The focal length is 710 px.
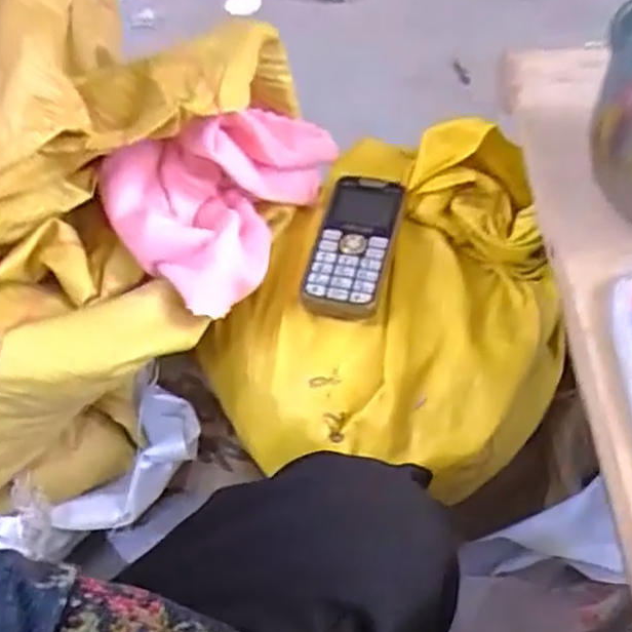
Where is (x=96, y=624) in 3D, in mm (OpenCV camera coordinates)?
(-102, 143, 299)

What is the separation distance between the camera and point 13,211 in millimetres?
504

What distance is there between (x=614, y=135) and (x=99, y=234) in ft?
1.24

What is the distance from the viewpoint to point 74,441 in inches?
23.02

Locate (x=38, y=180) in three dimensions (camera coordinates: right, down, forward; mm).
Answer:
(-184, -81, 498)

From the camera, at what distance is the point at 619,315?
0.43 meters

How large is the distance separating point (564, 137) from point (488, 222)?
0.09 metres

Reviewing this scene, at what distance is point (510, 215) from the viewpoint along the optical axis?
0.60 metres

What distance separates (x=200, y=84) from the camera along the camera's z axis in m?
0.52

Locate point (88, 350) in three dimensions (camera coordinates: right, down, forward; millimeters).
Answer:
(-154, 28, 481)

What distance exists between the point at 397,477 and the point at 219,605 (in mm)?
123

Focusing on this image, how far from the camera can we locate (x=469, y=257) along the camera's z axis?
0.59 meters

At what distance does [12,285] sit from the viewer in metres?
0.51

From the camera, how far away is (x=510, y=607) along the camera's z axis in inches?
23.24

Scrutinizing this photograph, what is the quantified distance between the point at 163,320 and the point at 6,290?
0.11 m

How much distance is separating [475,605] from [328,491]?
309 millimetres

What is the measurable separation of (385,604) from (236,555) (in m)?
0.08

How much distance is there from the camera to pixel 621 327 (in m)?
0.42
